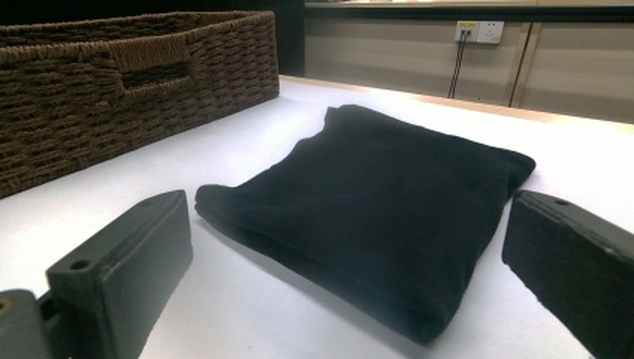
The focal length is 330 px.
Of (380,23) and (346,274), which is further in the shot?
(380,23)

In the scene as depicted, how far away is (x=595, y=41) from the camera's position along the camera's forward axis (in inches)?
43.62

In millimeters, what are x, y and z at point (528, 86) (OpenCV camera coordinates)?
(855, -375, 1300)

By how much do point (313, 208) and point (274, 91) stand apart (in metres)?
0.320

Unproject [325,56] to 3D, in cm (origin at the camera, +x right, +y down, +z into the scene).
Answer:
(4.7, -66.3, 174.9)

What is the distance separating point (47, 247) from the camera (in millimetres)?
228

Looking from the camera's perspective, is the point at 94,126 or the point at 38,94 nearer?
the point at 38,94

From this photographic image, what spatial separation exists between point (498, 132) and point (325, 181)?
227 mm

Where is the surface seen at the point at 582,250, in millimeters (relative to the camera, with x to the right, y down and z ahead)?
(52, 14, 63)

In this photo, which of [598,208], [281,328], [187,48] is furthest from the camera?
[187,48]

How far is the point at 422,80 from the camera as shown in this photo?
1.501m

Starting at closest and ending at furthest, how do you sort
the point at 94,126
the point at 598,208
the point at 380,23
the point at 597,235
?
the point at 597,235 < the point at 598,208 < the point at 94,126 < the point at 380,23

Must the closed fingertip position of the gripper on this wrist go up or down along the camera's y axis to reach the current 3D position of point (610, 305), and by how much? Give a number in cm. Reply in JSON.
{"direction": "down", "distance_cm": 1.6}

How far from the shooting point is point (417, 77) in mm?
1508

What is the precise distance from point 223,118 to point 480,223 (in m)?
0.341

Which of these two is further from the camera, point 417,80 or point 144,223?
point 417,80

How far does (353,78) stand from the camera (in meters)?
1.709

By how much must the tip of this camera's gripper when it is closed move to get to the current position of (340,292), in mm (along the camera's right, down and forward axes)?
(4, 57, 69)

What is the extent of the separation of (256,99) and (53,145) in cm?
25.2

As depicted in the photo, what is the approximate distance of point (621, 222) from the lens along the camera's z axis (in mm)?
224

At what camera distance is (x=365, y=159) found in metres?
0.284

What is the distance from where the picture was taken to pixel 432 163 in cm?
26.8

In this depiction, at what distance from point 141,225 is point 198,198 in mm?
188

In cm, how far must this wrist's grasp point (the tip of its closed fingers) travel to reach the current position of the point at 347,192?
13.5

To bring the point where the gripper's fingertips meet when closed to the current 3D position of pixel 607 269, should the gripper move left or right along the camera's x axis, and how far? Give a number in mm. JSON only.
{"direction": "right", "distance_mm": 44}

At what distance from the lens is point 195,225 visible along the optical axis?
242mm

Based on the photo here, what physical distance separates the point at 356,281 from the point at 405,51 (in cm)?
151.7
